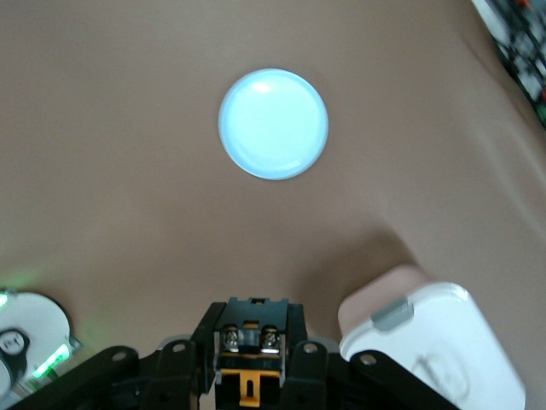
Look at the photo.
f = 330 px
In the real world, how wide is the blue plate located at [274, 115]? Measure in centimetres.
Approx. 19.2cm
